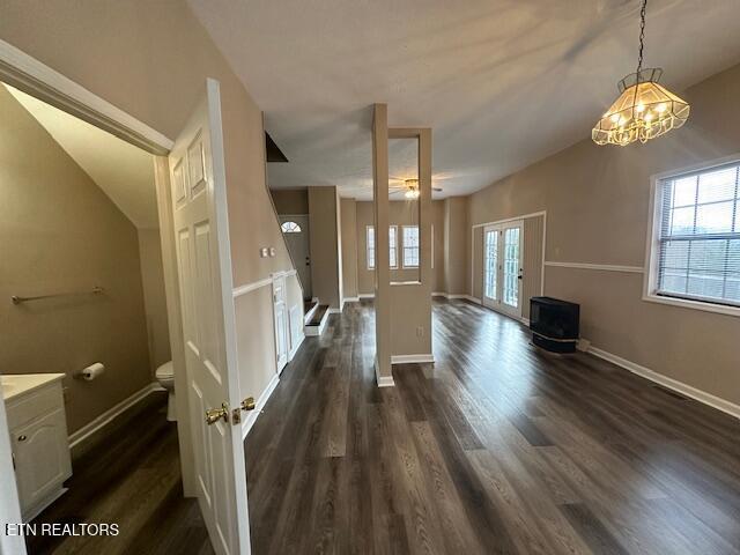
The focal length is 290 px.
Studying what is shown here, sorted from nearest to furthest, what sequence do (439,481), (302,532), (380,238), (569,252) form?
(302,532)
(439,481)
(380,238)
(569,252)

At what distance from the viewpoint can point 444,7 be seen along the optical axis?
5.68ft

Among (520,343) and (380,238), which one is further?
(520,343)

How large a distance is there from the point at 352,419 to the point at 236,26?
291 centimetres

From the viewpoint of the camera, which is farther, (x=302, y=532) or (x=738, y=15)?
(x=738, y=15)

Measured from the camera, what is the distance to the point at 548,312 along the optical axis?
4027mm

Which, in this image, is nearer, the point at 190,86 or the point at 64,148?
the point at 190,86

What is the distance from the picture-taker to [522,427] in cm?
232

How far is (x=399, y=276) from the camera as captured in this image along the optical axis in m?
8.24

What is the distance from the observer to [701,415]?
2414 millimetres

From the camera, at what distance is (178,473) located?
1.90 m

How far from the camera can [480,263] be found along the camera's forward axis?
7.23 meters

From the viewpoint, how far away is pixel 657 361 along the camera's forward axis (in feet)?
10.0

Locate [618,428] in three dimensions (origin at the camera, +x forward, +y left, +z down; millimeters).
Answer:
(2291, -1933, 1176)

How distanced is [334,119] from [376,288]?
1865 mm

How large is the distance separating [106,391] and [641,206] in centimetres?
543

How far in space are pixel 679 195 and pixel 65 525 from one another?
17.4 ft

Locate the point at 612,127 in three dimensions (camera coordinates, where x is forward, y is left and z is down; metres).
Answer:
(1.88, -1.55, -0.96)

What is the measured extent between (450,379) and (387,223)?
5.90ft

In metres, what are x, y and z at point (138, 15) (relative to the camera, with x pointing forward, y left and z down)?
(1.29, 1.02, -1.15)

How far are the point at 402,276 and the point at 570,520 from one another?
685 centimetres

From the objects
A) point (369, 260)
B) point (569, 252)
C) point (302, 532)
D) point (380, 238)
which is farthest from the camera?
point (369, 260)

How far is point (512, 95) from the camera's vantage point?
271cm
